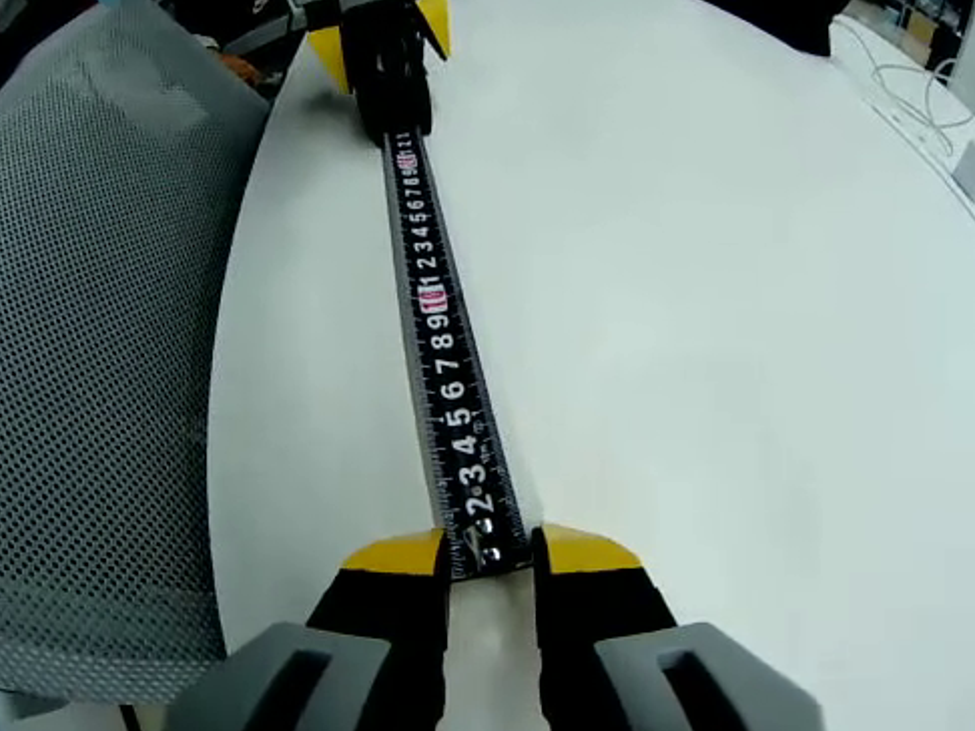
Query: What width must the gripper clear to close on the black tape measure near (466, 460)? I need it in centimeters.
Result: approx. 2.5 centimetres
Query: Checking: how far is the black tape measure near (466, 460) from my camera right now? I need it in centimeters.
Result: approx. 13.1 centimetres
